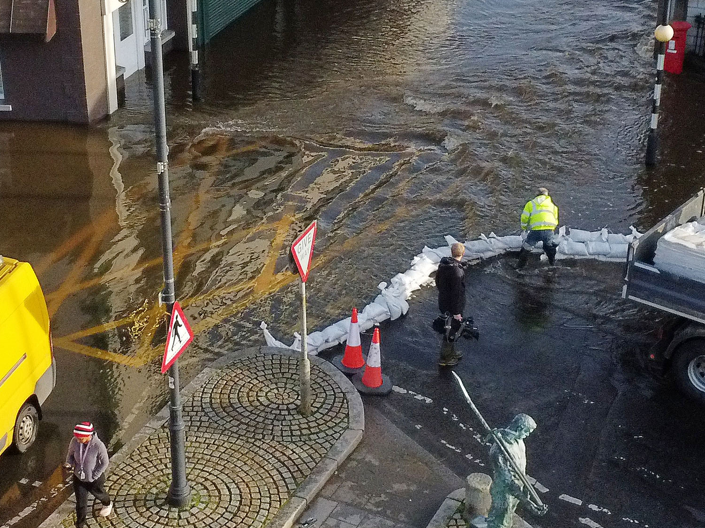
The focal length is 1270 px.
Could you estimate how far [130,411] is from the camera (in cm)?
1616

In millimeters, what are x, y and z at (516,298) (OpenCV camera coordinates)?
(2394, 495, 18584)

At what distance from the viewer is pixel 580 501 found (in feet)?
46.9

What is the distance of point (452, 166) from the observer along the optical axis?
23.2 meters

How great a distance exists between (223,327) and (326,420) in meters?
3.14

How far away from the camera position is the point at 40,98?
24928 millimetres

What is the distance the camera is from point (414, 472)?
1468cm

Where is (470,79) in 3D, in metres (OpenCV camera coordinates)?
(2.58, -4.03, 27.59)

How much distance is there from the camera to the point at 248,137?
24703 mm

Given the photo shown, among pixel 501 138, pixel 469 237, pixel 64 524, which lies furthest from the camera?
pixel 501 138

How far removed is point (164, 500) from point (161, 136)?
420 centimetres

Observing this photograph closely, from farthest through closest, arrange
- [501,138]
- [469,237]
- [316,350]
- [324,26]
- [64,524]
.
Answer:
[324,26] → [501,138] → [469,237] → [316,350] → [64,524]

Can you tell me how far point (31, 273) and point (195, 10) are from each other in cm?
1505

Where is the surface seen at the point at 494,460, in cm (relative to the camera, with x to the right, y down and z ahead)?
(122, 169, 1107)

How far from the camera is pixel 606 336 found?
57.7 feet

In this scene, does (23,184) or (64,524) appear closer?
(64,524)

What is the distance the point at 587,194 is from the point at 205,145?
734 centimetres

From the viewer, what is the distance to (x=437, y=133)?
24.7m

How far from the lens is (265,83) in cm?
2774

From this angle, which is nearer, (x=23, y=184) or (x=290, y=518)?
(x=290, y=518)

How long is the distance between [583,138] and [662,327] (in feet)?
30.0

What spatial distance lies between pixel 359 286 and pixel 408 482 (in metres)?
4.97

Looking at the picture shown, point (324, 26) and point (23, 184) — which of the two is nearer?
point (23, 184)
